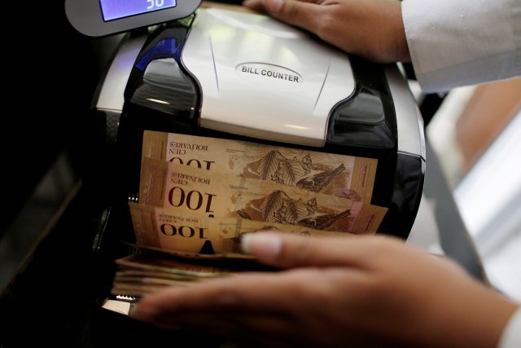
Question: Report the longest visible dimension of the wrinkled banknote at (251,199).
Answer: Around 155 mm

